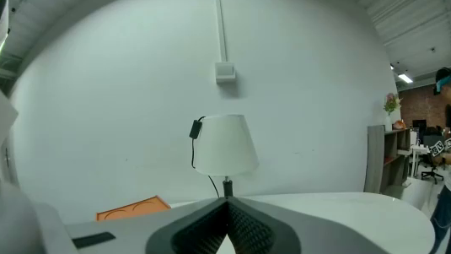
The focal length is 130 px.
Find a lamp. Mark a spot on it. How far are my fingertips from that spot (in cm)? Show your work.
Where the fingertips would meet: pixel (217, 192), depth ~ 10.7 cm
Lamp: pixel (225, 152), depth ~ 34.3 cm
Ahead = object depth - fingertip depth = 34.3 - 10.7 = 23.6 cm
Right of the fingertips ~ 0.8 cm
Down from the fingertips ~ 0.1 cm
Total distance = sqrt(ahead**2 + right**2 + down**2) = sqrt(23.6**2 + 0.8**2 + 0.1**2) = 23.6 cm
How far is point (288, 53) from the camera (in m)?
0.590
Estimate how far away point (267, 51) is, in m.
0.581
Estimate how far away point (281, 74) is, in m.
0.586
